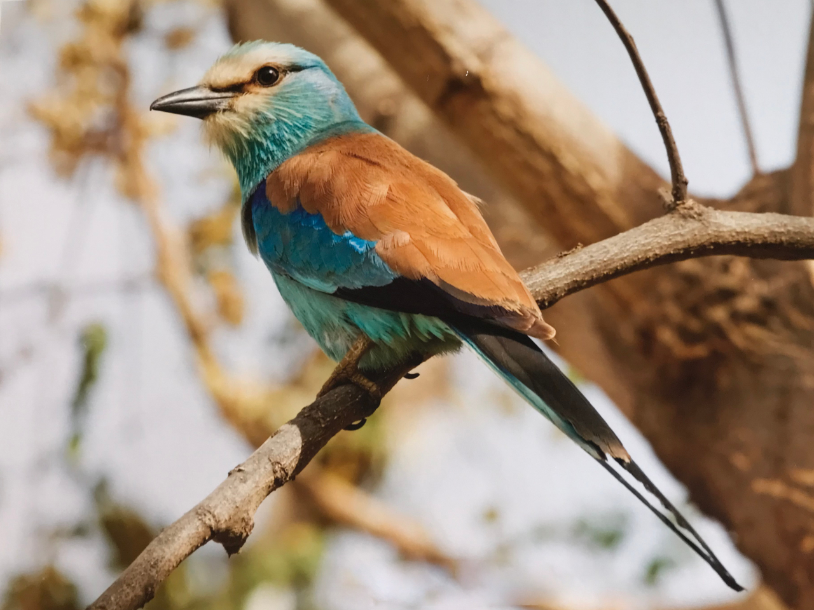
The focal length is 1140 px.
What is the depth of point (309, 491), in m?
0.629
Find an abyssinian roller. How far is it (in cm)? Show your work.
Position in the image: (383, 244)
Opposite edges: (208, 74), (737, 586)
Apparent size = sqrt((737 - 208)^2 + (586 - 74)^2) = 736 px
Physical size ≈ 29.0 cm
Depth = focal length * physical size / apparent size = 1140 * 29.0 / 736 = 44.9 cm
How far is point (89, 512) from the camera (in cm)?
58.6
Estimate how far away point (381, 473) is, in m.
0.619
